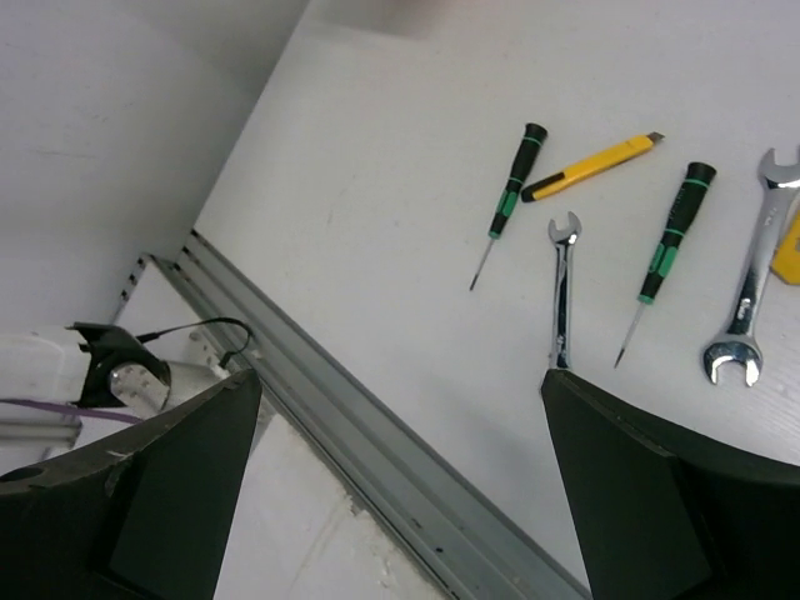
If the camera image were flipped horizontally, on which side of the black-green screwdriver at (x=534, y=136) would the black screwdriver at (x=701, y=174) appear, left or right? left
On a slide of this picture viewed from its reverse side, which way from the big wrench at (x=734, y=344) is the silver wrench at (x=565, y=238), left or right? right
If the photo were flipped upside down, which of the black-green screwdriver at (x=534, y=136) or the silver wrench at (x=565, y=238) would end up nearer the top edge? the silver wrench
Moving a pointer rightward across the image, is the black-green screwdriver at (x=534, y=136) reached after the black screwdriver at (x=701, y=174)? no
Suppose each object is pasted where the other one was. Is the big wrench at (x=734, y=344) now to the left or right of the silver wrench at (x=565, y=238)? left
